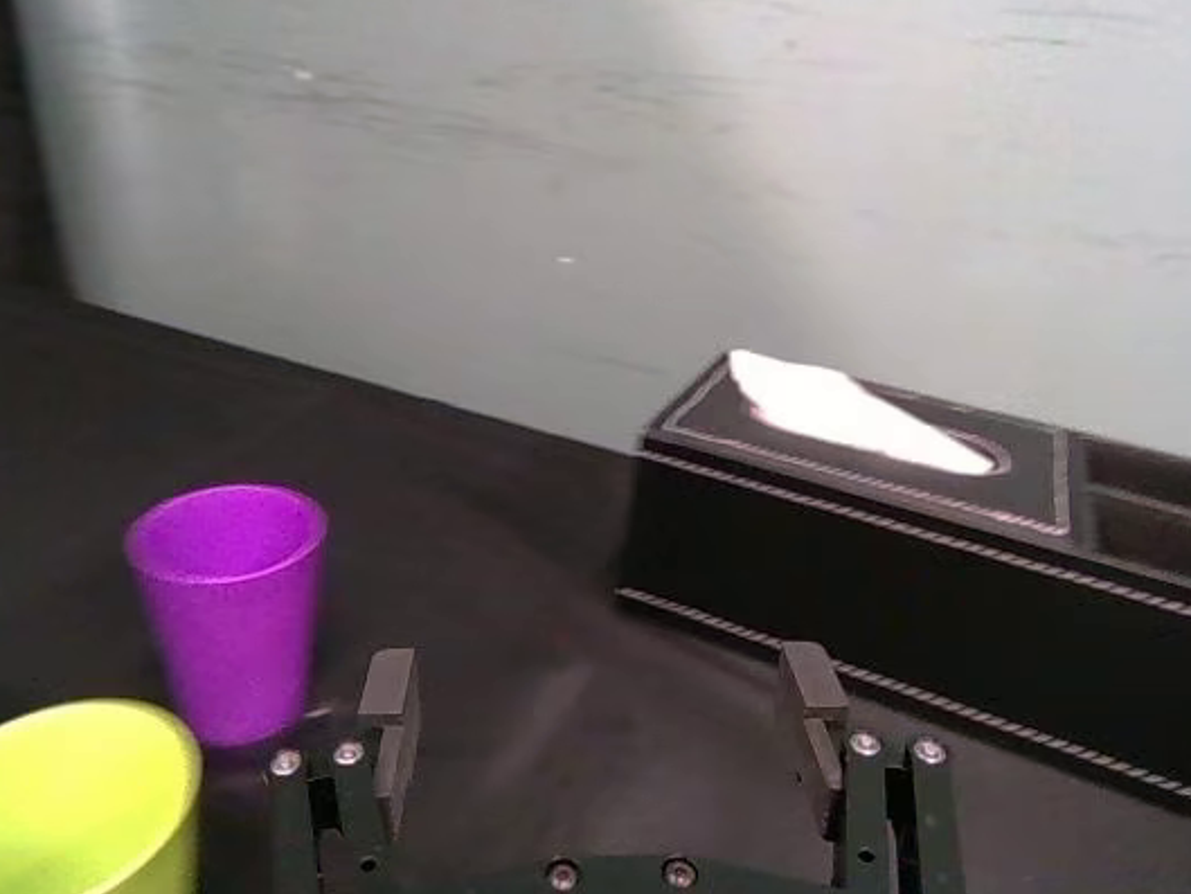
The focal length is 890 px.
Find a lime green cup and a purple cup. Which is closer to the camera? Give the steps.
Lime green cup: at (55, 818), depth: about 23.4 cm
Purple cup: at (226, 559), depth: about 35.4 cm
Compare the depths: 23.4 < 35.4
Closer to the camera: lime green cup
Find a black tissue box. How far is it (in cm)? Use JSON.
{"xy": [1057, 602], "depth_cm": 32.4}
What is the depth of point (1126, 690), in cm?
32.3
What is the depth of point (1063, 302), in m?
0.647
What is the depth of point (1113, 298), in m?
0.630
